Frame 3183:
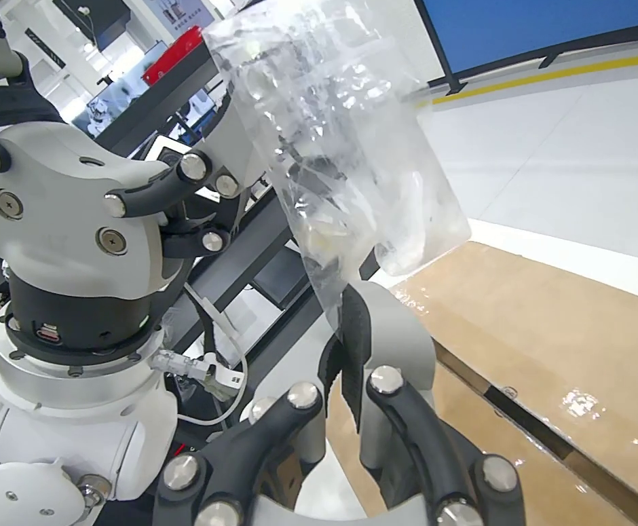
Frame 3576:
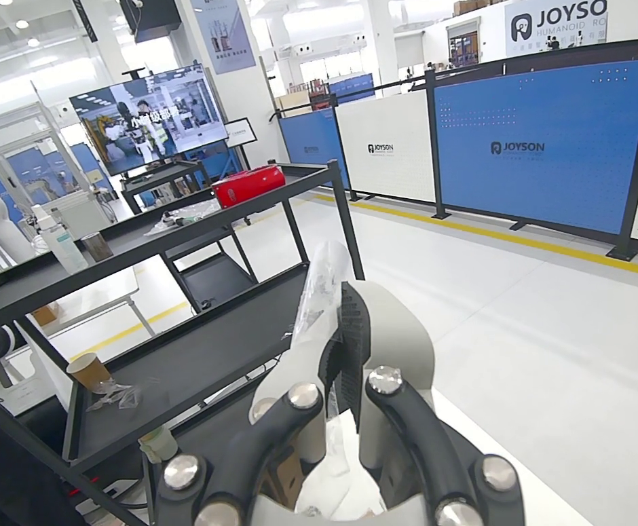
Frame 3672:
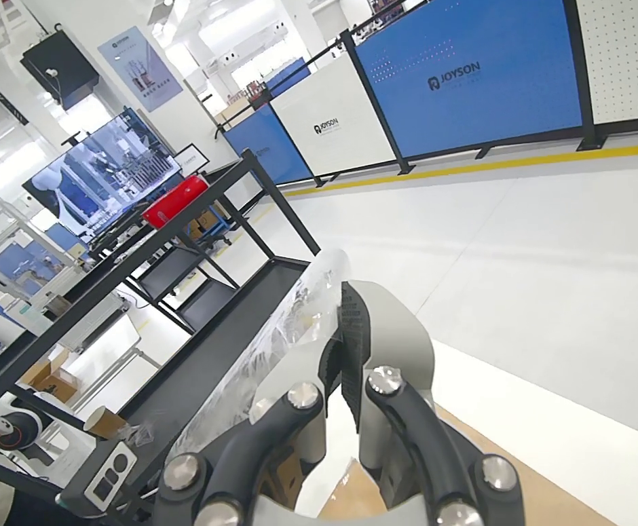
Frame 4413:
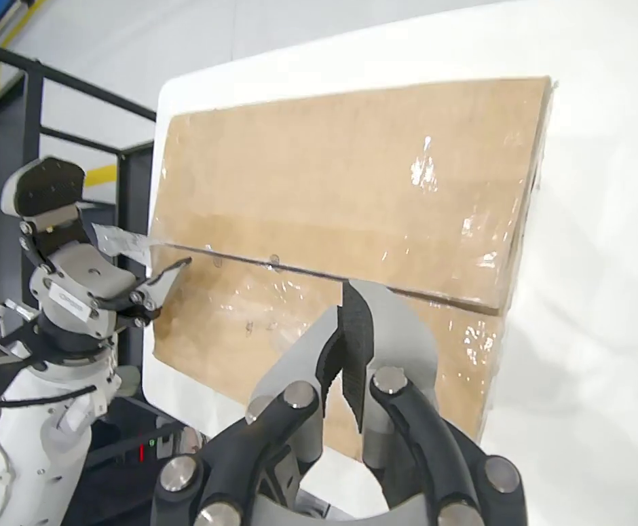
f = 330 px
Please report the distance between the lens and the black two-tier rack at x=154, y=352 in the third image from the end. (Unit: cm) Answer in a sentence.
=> The black two-tier rack at x=154, y=352 in the third image from the end appears at a camera distance of 95.3 cm.
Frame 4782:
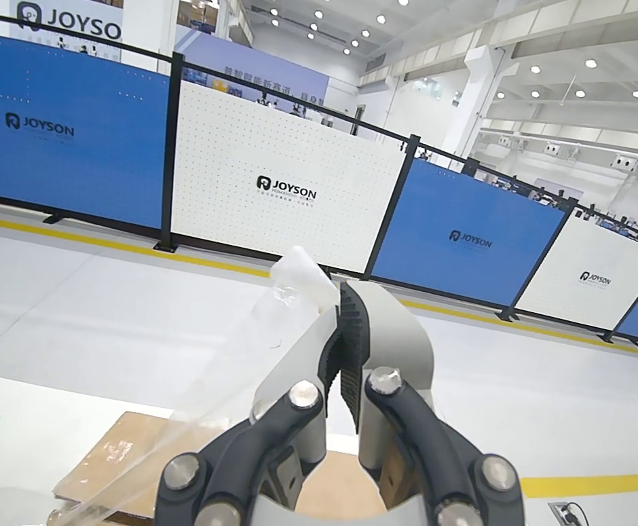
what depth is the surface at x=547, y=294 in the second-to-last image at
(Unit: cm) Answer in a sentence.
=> The depth of the surface at x=547, y=294 in the second-to-last image is 28.0 cm.
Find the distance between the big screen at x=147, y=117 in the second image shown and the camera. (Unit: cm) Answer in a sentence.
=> The camera depth at the big screen at x=147, y=117 in the second image shown is 353.5 cm.
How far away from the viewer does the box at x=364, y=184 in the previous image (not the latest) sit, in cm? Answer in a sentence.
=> The distance from the camera to the box at x=364, y=184 in the previous image (not the latest) is 21.5 cm.
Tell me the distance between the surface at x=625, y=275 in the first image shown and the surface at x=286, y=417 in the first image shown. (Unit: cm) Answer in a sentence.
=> The distance from the surface at x=625, y=275 in the first image shown to the surface at x=286, y=417 in the first image shown is 47.5 cm.
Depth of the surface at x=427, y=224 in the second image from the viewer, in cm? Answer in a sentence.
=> The camera sees the surface at x=427, y=224 in the second image at a depth of 282.1 cm.
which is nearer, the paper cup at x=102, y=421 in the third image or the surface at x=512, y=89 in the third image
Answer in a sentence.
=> Between the paper cup at x=102, y=421 in the third image and the surface at x=512, y=89 in the third image, the one closer to the camera is the paper cup at x=102, y=421 in the third image.
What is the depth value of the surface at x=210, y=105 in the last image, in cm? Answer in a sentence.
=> The surface at x=210, y=105 in the last image lies at roughly 204.1 cm from the camera.
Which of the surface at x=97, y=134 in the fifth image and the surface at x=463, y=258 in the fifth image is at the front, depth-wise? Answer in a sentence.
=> Looking at the surface at x=97, y=134 in the fifth image and the surface at x=463, y=258 in the fifth image, what sits nearer the lens is the surface at x=97, y=134 in the fifth image.
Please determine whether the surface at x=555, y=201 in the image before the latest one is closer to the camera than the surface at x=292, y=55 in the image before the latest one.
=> Yep.
